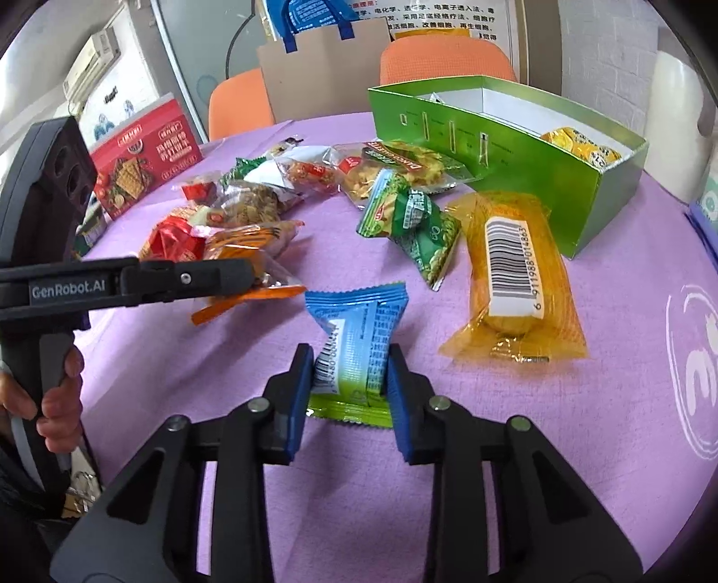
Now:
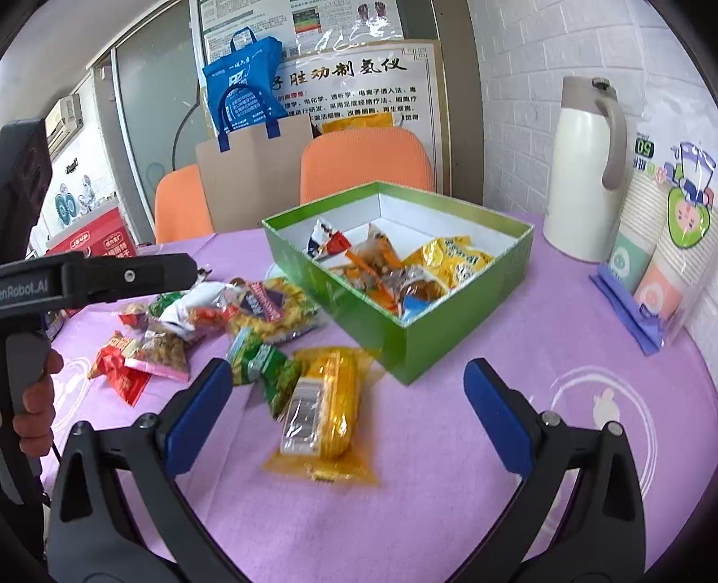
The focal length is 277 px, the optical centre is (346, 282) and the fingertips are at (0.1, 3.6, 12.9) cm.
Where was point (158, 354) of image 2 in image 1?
[244, 214]
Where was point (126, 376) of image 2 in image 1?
[191, 250]
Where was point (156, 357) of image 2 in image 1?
[241, 219]
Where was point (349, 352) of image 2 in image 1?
[530, 200]
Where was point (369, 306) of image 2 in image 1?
[552, 151]
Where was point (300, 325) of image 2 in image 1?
[439, 184]
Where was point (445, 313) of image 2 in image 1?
[608, 185]
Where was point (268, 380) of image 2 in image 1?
[431, 228]
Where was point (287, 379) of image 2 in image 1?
[449, 232]
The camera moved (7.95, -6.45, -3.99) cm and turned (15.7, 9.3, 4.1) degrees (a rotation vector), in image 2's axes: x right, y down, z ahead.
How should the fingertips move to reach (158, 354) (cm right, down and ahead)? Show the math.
Match in image 1: (244, 214)
Lens distortion: too large to triangulate
Depth by eye: about 22.4 cm
Right of the camera: about -18.8 cm
Down from the camera: about 7.2 cm
From the fingertips = (right, down, depth) - fingertips = (-18.8, 7.2, 22.4) - (0.1, 3.6, 12.9) = (-18.9, 3.6, 9.5) cm
If I closed now, would that point be between the fingertips? no
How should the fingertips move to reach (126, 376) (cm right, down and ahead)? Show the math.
Match in image 1: (191, 250)
Lens distortion: too large to triangulate
Depth by eye: about 21.1 cm
Right of the camera: about -23.3 cm
Down from the camera: about 10.0 cm
From the fingertips = (right, down, depth) - fingertips = (-23.3, 10.0, 21.1) - (0.1, 3.6, 12.9) = (-23.4, 6.4, 8.2) cm
If I closed now, would that point be between the fingertips? no
